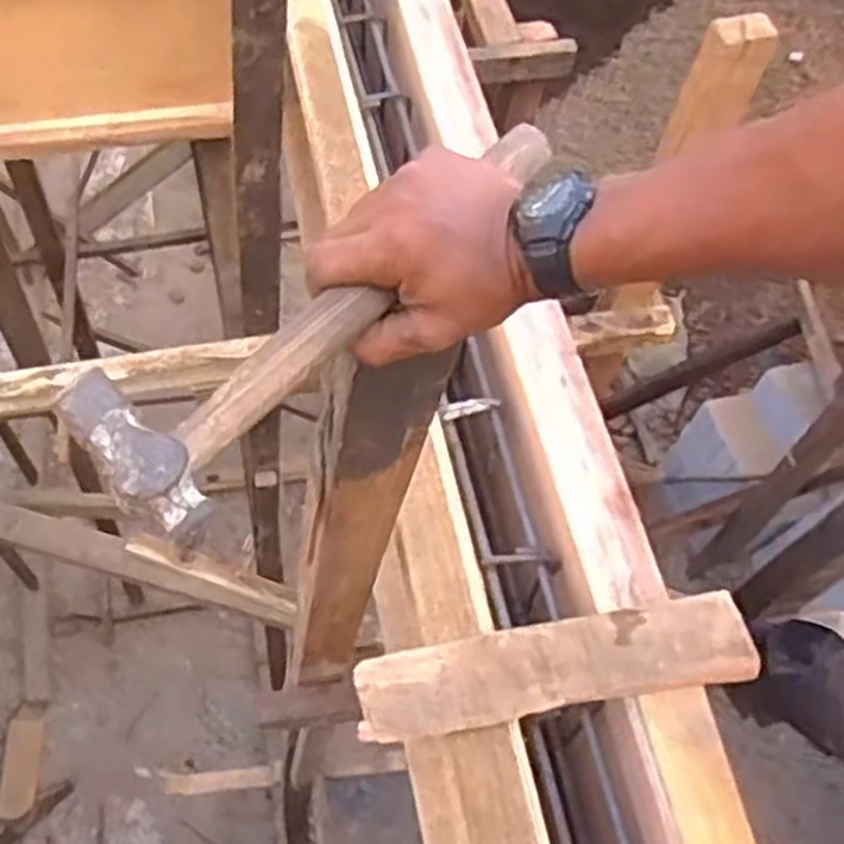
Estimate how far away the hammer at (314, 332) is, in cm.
47.1
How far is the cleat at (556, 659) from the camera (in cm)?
82.2
